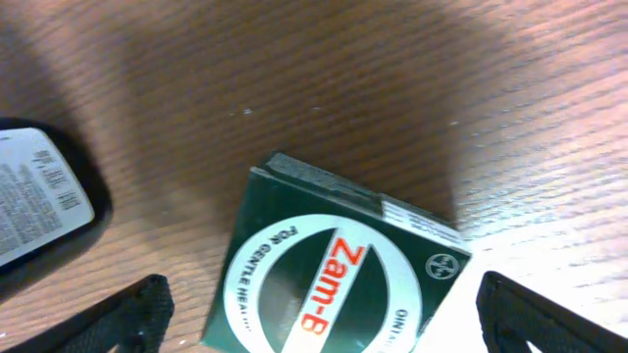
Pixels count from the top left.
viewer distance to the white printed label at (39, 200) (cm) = 9.2
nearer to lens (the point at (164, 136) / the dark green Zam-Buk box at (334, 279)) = dark green Zam-Buk box at (334, 279)
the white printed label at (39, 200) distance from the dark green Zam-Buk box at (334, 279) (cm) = 8.9
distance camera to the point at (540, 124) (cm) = 9.6
